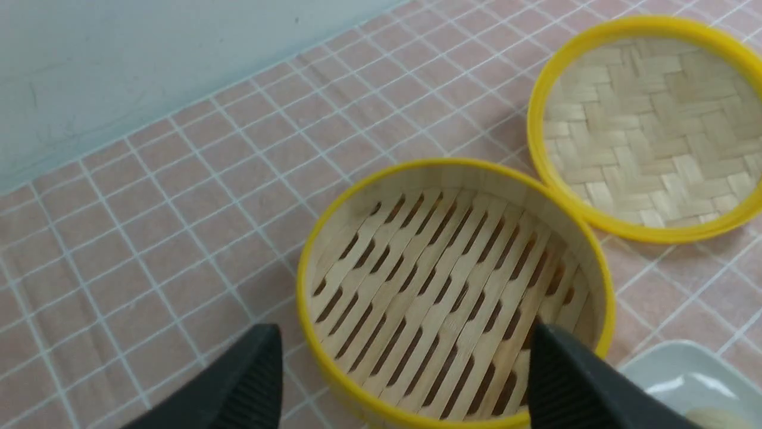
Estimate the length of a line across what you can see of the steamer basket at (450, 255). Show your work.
True size ≈ 22.1 cm
Edges: (297, 294), (612, 294)
Apparent size = 612 - 297 = 315 px
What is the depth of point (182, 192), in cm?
51.5
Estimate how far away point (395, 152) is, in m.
0.535
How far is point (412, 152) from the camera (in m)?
0.534
